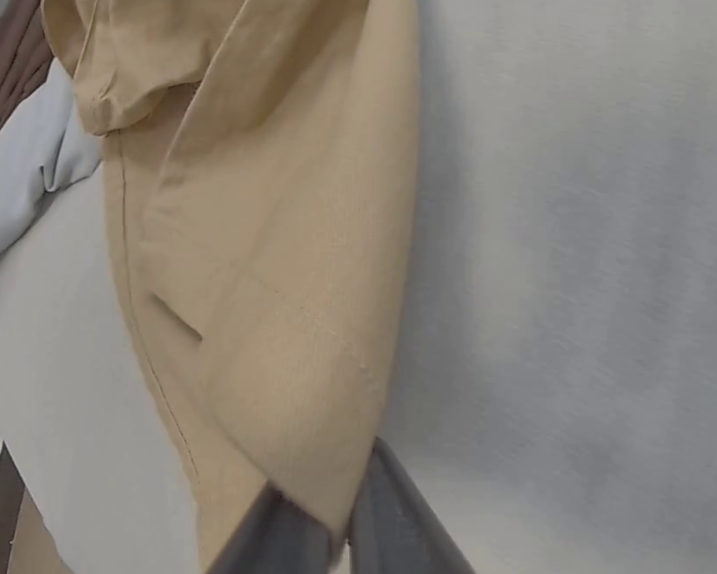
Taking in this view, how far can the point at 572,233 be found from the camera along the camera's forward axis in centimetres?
11.9

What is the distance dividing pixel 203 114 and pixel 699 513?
178mm

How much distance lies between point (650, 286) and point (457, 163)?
0.07 meters

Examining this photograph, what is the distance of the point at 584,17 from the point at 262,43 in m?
0.11

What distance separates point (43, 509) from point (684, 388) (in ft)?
1.04

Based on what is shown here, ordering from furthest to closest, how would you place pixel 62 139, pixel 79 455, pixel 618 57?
pixel 62 139, pixel 79 455, pixel 618 57

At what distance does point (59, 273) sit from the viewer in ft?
0.85

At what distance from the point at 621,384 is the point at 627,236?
39mm

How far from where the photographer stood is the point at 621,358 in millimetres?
108

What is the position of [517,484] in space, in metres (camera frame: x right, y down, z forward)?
(0.042, 0.053, 0.114)

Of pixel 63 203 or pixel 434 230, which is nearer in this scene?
pixel 434 230

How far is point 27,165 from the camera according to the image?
0.884 ft

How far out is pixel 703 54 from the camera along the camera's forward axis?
0.336ft

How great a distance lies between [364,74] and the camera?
0.12 meters

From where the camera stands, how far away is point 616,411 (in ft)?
0.35

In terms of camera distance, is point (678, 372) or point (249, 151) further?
point (249, 151)

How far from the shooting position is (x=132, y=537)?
0.18m

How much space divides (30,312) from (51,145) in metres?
0.12

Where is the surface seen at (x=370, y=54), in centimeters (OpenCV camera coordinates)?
(0.4, -6.6, 11.8)

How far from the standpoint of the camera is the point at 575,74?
123 mm

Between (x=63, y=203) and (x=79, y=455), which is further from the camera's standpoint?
(x=63, y=203)

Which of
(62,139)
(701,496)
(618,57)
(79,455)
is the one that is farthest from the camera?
(62,139)

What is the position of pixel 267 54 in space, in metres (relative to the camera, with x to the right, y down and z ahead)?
(-0.028, -0.072, 0.126)
